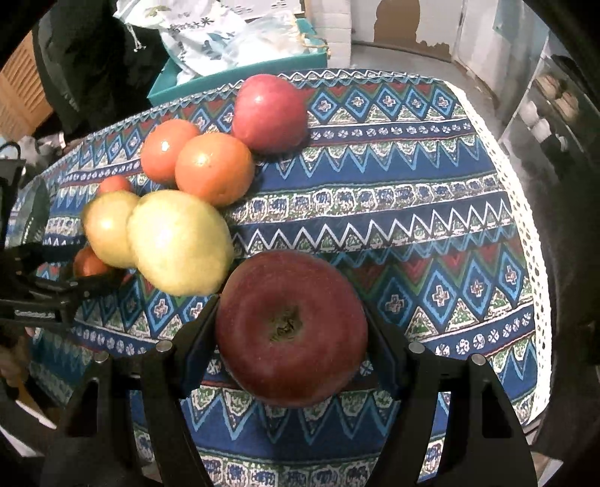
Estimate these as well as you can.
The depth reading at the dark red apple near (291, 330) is eight centimetres.
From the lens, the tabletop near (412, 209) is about seventeen centimetres away.
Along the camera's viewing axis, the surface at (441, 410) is ten centimetres out.
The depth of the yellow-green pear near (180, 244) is twelve centimetres.
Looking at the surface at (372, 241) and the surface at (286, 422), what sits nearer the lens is the surface at (286, 422).
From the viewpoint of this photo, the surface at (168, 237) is twelve centimetres away.
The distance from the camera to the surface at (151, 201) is twelve centimetres.
